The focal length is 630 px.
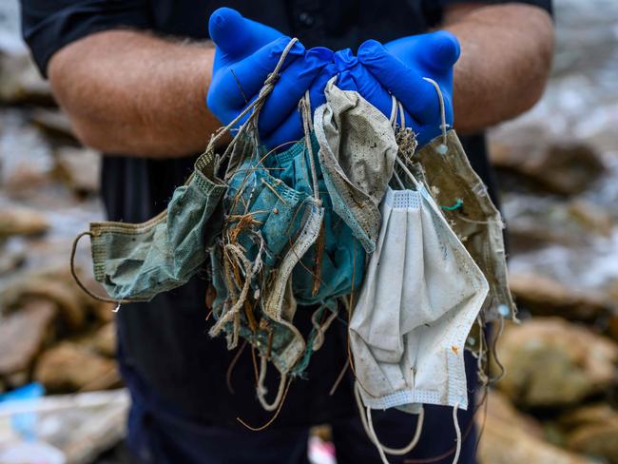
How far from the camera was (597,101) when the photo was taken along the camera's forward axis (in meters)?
7.96

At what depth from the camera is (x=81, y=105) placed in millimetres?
1243

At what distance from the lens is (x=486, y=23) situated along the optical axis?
4.30 ft

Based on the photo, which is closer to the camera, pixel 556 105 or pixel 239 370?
pixel 239 370

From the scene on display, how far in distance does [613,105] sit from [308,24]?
766 cm

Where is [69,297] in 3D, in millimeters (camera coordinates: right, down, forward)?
(-1399, 381, 3680)

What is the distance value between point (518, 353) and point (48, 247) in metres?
3.51

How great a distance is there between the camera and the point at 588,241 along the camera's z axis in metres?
5.10

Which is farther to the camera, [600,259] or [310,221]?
[600,259]

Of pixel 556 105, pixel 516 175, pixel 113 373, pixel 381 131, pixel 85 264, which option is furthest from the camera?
pixel 556 105

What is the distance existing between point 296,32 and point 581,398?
263 cm

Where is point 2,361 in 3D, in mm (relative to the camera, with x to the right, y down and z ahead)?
(-1548, 655, 3176)

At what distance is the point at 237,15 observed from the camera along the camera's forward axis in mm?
903

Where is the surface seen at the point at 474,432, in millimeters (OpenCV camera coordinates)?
(382, 460, 1447)

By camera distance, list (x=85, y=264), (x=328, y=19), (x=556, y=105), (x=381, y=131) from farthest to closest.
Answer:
(x=556, y=105) > (x=85, y=264) > (x=328, y=19) > (x=381, y=131)

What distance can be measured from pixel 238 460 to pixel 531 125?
17.8ft

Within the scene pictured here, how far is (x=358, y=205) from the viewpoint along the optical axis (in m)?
0.89

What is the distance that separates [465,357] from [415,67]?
0.62 metres

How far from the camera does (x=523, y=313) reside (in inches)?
159

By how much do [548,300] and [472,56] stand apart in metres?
3.12

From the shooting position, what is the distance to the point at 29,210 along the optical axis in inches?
217

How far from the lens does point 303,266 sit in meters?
0.93

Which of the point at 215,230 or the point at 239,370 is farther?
the point at 239,370
